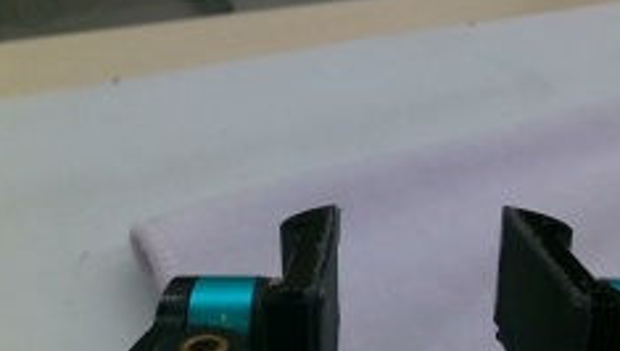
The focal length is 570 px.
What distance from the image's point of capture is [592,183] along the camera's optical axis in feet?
0.801

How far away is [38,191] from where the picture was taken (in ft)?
0.684

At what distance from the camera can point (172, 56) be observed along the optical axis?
288mm

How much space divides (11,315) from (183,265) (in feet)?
0.163

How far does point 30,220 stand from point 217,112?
0.086m

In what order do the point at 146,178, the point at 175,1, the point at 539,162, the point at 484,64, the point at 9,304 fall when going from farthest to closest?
the point at 175,1 > the point at 484,64 > the point at 539,162 > the point at 146,178 > the point at 9,304

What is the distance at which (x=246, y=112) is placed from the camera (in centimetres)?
25.4

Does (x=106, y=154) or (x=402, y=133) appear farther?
(x=402, y=133)

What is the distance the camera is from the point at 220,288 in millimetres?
80

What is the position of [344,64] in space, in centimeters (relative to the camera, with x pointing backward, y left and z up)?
(-29.0, -1.8, 5.4)

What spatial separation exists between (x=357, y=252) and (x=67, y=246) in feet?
0.313

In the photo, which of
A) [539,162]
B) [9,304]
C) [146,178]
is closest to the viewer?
[9,304]

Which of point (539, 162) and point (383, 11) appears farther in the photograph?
point (383, 11)

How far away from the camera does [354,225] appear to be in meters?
0.210

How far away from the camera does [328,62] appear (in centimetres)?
29.0

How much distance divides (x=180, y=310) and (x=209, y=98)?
188mm

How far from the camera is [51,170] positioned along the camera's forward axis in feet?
0.710

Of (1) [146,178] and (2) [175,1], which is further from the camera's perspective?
(2) [175,1]

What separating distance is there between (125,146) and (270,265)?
0.080m

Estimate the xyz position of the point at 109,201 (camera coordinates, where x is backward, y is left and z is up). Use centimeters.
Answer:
(-20.7, 7.0, -1.0)

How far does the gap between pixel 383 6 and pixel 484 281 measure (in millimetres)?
220

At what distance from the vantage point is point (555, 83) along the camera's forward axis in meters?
0.303

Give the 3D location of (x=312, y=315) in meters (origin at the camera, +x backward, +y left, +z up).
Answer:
(-0.071, 0.000, -0.017)
